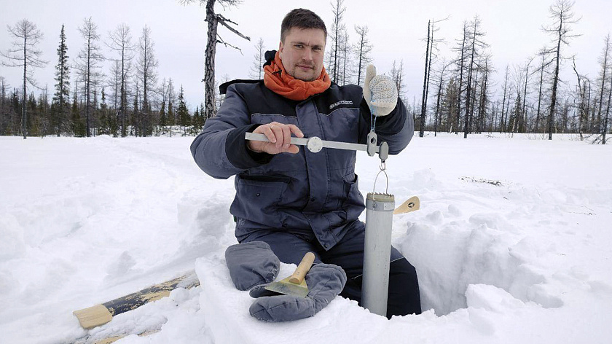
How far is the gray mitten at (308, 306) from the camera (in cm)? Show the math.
Edges: (253, 317), (343, 269)
Actual span ≈ 36.7 cm
Span in the image = √((343 - 253)² + (317 - 269)²) = 102 px
Focal length ≈ 330 px
Depth = focal length × actual span / span in the image = 330 × 36.7 / 102 = 118.7 cm
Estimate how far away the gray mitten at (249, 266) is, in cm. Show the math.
Edges: (226, 264), (280, 264)
Actual span ≈ 25.1 cm
Span in the image = 280 - 226 = 54 px
Depth = focal length × actual span / span in the image = 330 × 25.1 / 54 = 153.4 cm
